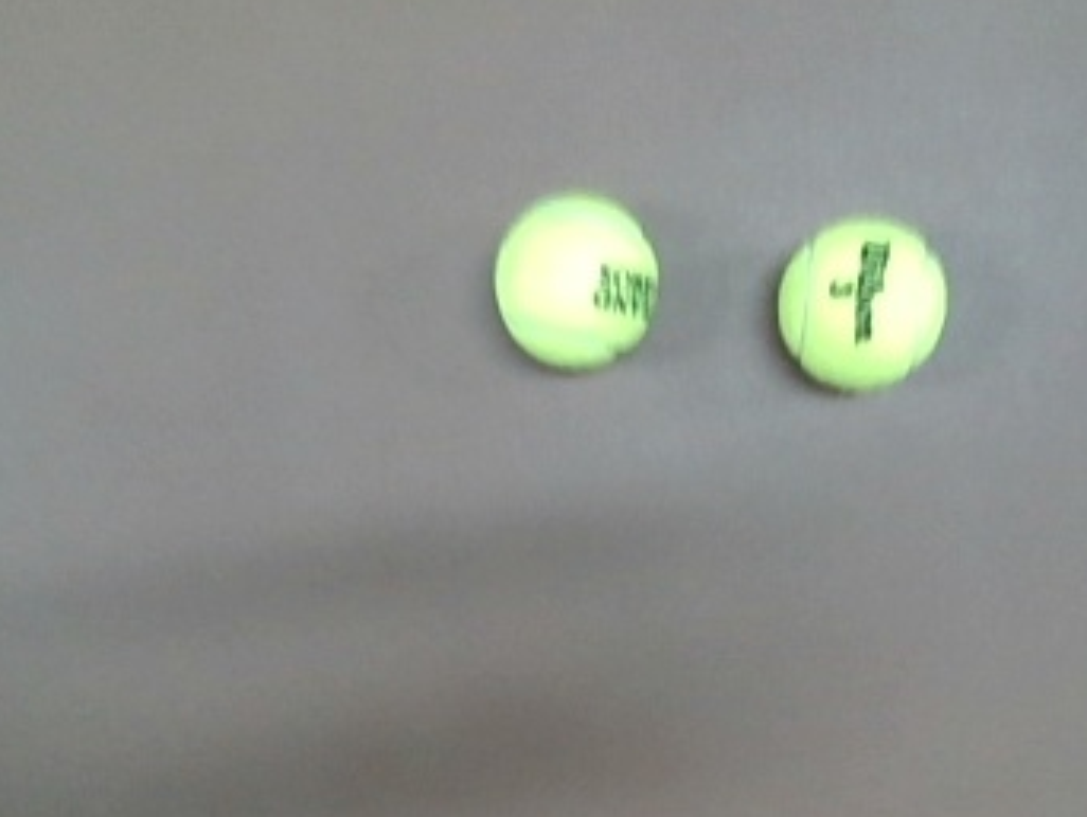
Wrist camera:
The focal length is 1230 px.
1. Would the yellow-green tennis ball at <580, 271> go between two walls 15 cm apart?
Yep.
